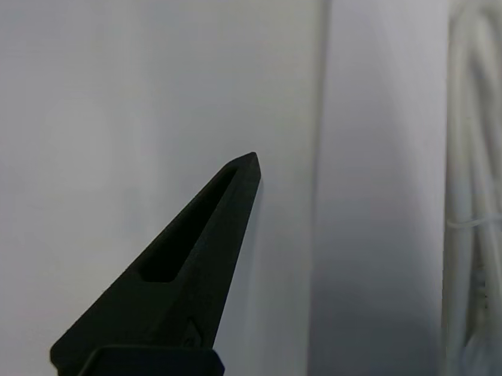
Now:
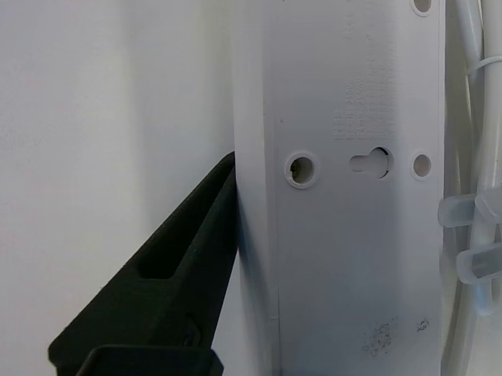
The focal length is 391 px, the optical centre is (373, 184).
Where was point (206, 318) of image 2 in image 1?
on the gripper
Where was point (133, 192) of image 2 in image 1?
hidden
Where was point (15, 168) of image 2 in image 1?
[14, 368]
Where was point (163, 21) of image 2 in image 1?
[152, 204]
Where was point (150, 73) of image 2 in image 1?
hidden
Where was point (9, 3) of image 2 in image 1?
[18, 213]
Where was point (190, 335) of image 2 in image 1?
on the gripper
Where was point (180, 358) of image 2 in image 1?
on the gripper
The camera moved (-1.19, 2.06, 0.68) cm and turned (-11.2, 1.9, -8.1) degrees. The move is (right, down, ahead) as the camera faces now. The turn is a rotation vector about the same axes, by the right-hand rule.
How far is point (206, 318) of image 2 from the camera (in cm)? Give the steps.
In image 1: it moves with the camera, so can't triangulate
Depth: about 8.6 cm
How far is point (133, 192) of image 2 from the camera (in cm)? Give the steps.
In image 1: hidden, so can't triangulate
Depth: about 11.8 cm
